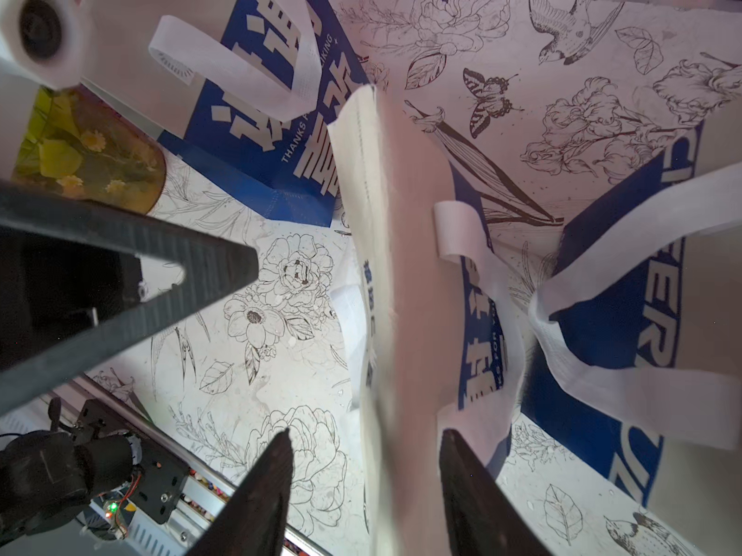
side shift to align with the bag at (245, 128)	Left: 109 millimetres
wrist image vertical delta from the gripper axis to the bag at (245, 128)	Up: 71 millimetres
